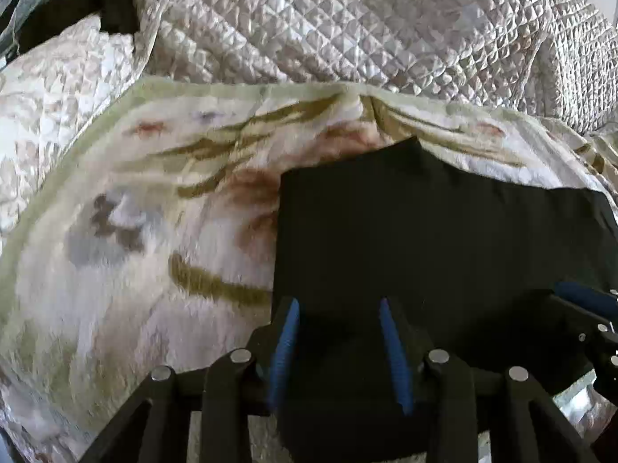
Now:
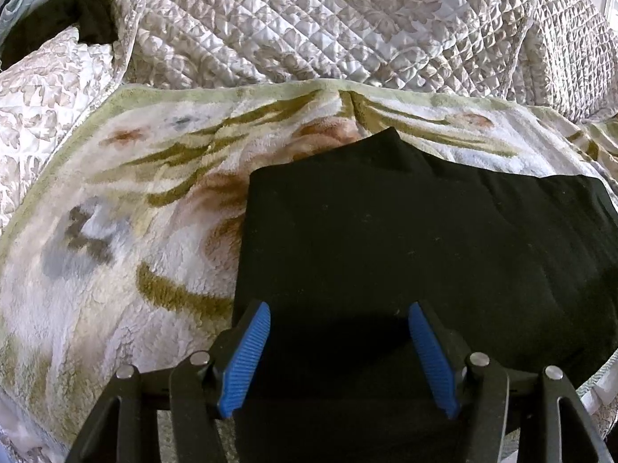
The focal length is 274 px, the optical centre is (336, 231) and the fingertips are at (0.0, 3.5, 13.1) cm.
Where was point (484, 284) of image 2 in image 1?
[496, 287]
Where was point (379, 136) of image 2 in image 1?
[403, 145]
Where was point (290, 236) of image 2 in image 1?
[326, 234]
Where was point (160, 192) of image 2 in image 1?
[189, 185]
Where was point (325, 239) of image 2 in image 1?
[358, 239]
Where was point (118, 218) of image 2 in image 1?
[147, 208]
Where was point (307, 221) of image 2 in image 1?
[341, 221]
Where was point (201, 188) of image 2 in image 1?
[231, 183]
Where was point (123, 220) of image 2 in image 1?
[153, 210]
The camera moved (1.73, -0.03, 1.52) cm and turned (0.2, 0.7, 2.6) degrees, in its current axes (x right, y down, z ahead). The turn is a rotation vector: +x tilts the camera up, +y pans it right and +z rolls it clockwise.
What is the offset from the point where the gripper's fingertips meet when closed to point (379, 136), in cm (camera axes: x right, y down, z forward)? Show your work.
Same point in image 1: (403, 145)
Lens distortion: too large to triangulate
Depth ≈ 21.6 cm
Right of the camera ≈ 3.5 cm
Down from the camera ≈ -7.9 cm
From the fingertips = (right, down, depth) − fingertips = (3.5, -7.9, 21.6) − (0.0, 3.5, 13.1) = (3.5, -11.4, 8.5) cm
Between the fingers? no
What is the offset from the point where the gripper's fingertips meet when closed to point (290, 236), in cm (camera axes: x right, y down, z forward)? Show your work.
Same point in image 1: (326, 234)
Lens distortion: small
Without the rotation = (326, 234) rotated by (-0.2, -0.7, -2.6) degrees = (323, 235)
Shift in x = 323 − 290 = 33 px
Pixels from centre = 323 − 336 = -13 px
Depth = (focal length × move right − pixels from centre × move ahead) / shift = (274 × 1.73 − (-13) × 1.52) / 33 = (474.02 − (-19.76)) / 33 = 493.78 / 33 = 15.0 cm
Right of the camera = (x − centre x) × depth / focal length = (290 − 336) × 15.0 / 274 = -2.5 cm
Down from the camera = (y − centre y) × depth / focal length = (236 − 231) × 15.0 / 274 = 0.3 cm
From the fingertips = (right, down, depth) − fingertips = (-2.5, 0.3, 15.0) − (0.0, 3.5, 13.1) = (-2.5, -3.2, 1.9) cm
Between the fingers? no
